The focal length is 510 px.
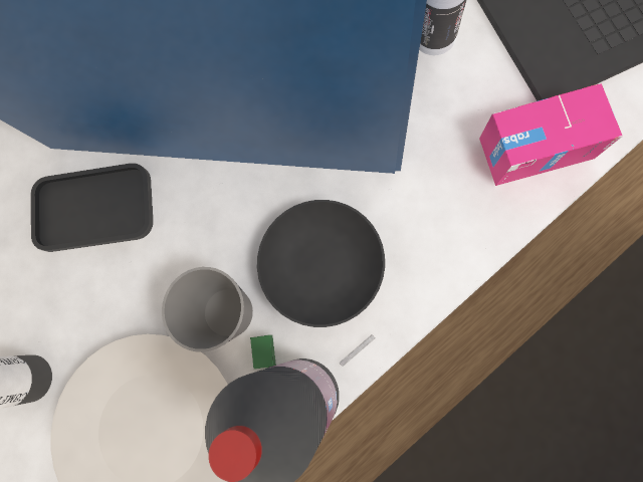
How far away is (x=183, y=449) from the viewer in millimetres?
614

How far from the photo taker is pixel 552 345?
1.149 meters

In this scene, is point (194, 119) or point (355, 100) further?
point (194, 119)

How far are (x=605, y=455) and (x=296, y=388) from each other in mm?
434

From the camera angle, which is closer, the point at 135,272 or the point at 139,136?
the point at 139,136

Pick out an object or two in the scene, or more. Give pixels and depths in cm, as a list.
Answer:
- cup (205, 309): 64.3 cm
- bottle (270, 422): 34.7 cm
- block (262, 351): 61.3 cm
- bowl (320, 263): 63.8 cm

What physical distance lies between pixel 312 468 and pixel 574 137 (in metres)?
1.135

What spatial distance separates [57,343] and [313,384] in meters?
0.393

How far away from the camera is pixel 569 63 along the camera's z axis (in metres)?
0.643

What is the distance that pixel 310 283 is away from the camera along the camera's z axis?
63.5 centimetres

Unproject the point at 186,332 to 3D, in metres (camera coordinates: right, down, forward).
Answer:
(-0.154, 0.105, 0.576)

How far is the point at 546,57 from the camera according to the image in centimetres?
64.7

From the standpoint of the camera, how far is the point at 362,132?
0.529m

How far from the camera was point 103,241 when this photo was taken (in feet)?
2.183

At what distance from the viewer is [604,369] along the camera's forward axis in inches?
32.05

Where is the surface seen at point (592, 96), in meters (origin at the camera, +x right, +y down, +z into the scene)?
(0.303, -0.162, 0.567)

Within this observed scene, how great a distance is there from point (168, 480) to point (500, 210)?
20.58 inches

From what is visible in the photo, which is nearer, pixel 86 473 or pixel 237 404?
pixel 237 404
